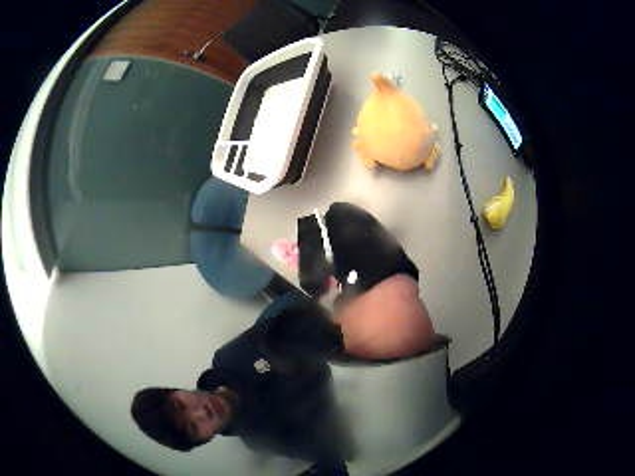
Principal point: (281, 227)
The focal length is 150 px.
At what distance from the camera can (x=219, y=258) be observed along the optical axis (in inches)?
47.07

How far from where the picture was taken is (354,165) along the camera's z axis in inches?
10.44

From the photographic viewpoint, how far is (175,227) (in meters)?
1.139

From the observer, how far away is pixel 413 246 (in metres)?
0.201

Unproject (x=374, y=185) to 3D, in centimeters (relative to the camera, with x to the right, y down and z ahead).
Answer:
(16.4, -7.6, 24.4)

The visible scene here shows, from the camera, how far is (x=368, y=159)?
217 mm

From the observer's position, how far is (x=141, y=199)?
853mm

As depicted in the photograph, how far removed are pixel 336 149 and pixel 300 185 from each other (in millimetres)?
113

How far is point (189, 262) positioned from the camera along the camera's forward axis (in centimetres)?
140.1

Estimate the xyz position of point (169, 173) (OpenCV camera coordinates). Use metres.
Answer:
(-0.806, -0.390, 0.913)

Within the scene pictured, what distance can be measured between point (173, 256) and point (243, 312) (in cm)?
82.5

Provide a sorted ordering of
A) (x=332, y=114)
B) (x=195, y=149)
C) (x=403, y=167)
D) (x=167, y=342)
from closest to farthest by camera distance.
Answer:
1. (x=403, y=167)
2. (x=332, y=114)
3. (x=167, y=342)
4. (x=195, y=149)

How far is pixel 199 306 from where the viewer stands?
3.442ft

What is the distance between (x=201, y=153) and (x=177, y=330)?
1284mm

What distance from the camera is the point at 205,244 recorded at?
3.898 feet

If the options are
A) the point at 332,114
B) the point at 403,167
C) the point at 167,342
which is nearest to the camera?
the point at 403,167

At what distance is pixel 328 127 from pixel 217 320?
1.314m

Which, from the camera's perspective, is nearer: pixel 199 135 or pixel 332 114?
pixel 332 114

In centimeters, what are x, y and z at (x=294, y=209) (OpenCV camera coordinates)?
(3.1, -4.4, 36.5)

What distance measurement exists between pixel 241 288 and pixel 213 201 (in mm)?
684

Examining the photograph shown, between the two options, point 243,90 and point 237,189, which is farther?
point 237,189

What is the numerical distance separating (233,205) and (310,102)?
1.009 metres

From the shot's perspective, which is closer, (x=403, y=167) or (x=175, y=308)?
(x=403, y=167)
